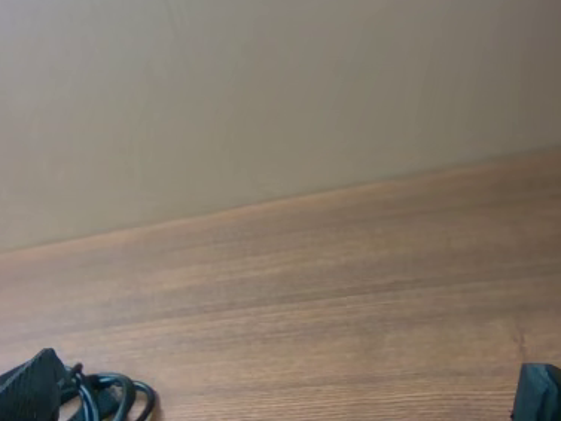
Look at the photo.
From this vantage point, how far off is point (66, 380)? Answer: Somewhere near 38.0 cm.
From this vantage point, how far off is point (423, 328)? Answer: Somewhere near 36.2 cm.
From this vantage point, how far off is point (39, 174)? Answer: Somewhere near 69.8 cm.
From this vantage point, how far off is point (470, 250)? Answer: Somewhere near 43.1 cm.
